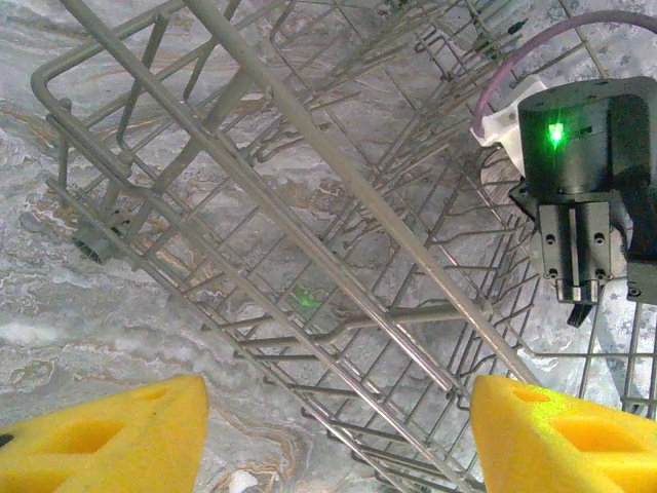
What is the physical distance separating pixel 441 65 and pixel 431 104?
76mm

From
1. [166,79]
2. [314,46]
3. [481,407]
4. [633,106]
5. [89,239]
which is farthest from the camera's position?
[314,46]

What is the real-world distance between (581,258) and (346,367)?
0.214 meters

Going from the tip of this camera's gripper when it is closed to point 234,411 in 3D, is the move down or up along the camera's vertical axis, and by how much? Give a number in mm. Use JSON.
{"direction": "down", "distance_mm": 90}

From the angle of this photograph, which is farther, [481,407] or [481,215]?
[481,215]

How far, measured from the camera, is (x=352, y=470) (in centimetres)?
34.8

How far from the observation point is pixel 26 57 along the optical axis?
282 mm

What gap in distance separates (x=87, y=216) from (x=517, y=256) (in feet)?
1.689

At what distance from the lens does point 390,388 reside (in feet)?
1.281

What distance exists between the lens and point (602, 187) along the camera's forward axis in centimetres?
23.7

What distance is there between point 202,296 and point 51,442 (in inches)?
10.03

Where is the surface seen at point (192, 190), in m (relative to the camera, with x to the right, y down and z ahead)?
(-0.115, -0.046, 0.327)

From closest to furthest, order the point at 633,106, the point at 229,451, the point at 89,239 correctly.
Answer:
the point at 633,106 → the point at 89,239 → the point at 229,451

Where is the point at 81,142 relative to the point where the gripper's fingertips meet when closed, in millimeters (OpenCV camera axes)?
(-92, -73, 50)

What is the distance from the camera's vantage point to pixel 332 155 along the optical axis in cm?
9.6

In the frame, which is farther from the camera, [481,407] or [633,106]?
[633,106]

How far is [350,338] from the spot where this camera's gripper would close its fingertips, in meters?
0.290

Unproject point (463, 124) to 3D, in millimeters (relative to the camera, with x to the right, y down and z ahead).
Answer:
(171, -160, 527)

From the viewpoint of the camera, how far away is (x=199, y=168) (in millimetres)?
334

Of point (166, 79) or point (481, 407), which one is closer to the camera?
point (481, 407)

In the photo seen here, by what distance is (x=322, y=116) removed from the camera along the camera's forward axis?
424mm

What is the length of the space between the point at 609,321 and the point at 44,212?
0.806 meters

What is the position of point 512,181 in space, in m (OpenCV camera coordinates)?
(0.214, -0.078, 0.478)

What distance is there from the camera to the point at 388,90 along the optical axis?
49.0 cm

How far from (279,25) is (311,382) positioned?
35.1 centimetres

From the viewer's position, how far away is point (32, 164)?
0.883ft

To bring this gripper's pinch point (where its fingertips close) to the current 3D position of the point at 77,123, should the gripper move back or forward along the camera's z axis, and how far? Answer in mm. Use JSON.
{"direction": "forward", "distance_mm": 46}
